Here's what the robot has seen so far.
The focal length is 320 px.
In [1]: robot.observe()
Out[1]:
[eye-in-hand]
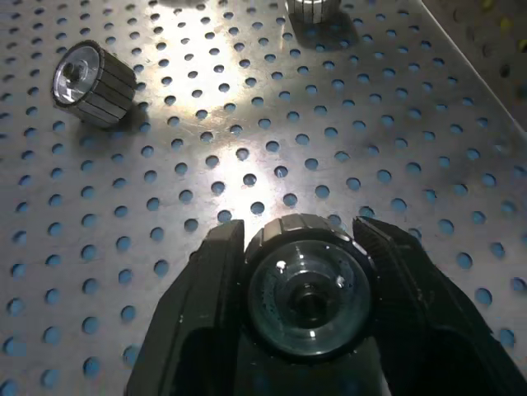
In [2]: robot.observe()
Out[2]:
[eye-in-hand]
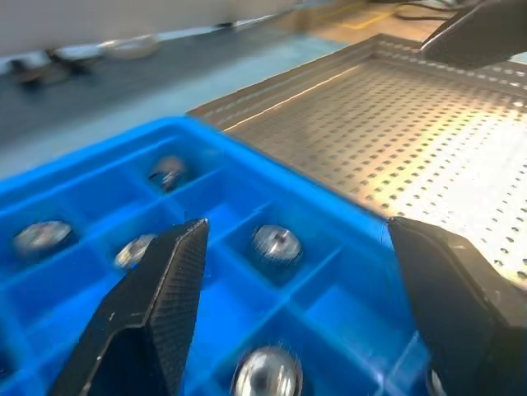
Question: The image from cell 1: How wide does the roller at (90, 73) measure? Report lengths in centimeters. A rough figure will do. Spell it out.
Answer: four centimetres

